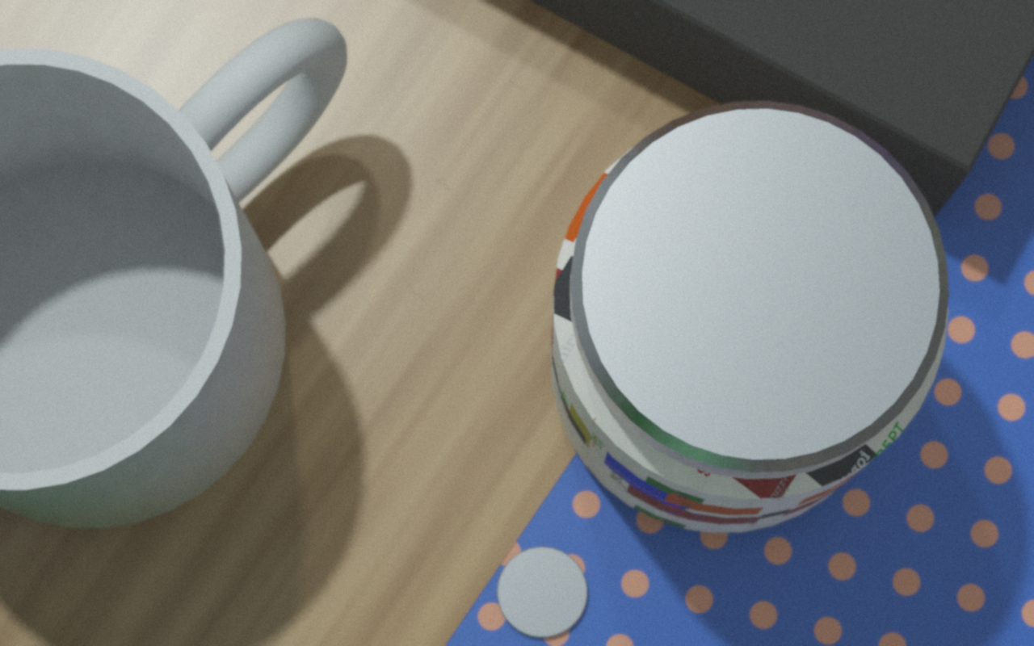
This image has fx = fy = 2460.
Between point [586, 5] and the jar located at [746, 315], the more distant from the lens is point [586, 5].
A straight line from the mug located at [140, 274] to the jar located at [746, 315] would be 15.6 cm long.
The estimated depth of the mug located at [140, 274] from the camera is 52.7 cm.
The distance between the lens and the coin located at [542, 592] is 51.7 cm.
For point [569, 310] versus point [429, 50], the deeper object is point [429, 50].
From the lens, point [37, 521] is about 52.1 cm away.
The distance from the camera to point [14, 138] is 50.3 cm.
